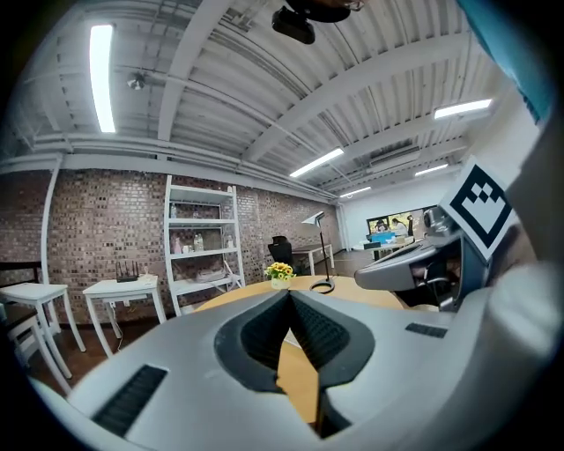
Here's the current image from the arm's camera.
Camera-to-point column 210, row 190 range? Tell me briefly. 176 cm or so.
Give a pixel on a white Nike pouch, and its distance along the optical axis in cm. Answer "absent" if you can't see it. absent
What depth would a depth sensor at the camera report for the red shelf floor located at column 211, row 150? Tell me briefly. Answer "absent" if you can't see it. absent
Locate any tabletop and estimate the distance from the camera (cm). Answer "absent" if you can't see it. column 352, row 294, 60 cm
